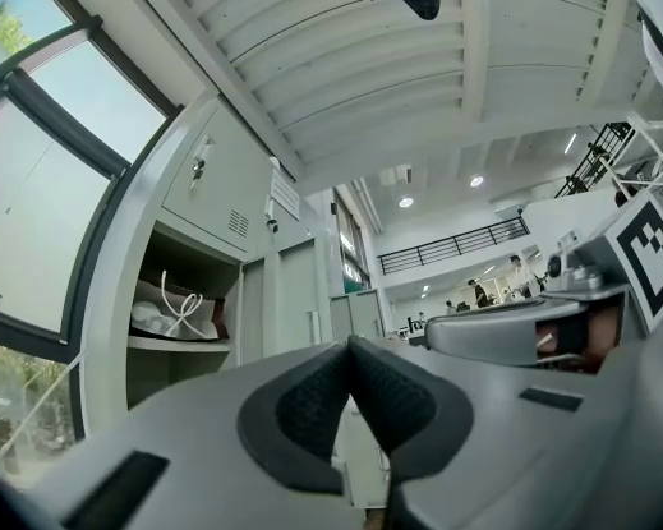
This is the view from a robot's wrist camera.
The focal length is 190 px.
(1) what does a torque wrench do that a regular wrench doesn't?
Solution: It lets you tighten a fastener to a specific torque.
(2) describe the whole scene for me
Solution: A gripper with dark jaws fills the bottom of the view inside a bright, high-ceilinged room. Pale lockers stand on the left next to a dark-framed window, with one compartment open and a bag inside. Further back there are an upper level and a few people.
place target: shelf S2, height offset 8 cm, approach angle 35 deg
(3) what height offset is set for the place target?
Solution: 8 cm
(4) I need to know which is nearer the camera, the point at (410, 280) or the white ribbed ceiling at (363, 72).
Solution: The white ribbed ceiling at (363, 72)
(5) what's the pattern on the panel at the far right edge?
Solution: It's a black and white blocky square marker, like a fiducial tag.
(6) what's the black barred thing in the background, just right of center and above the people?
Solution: a metal railing
